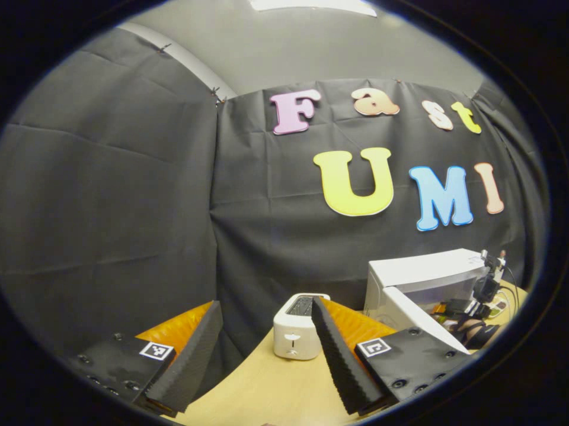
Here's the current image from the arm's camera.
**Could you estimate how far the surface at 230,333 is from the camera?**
The surface at 230,333 has a depth from the camera of 82.9 cm.

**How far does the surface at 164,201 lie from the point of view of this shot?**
The range from the camera to the surface at 164,201 is 58.6 cm.

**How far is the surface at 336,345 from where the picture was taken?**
The depth of the surface at 336,345 is 7.5 cm.

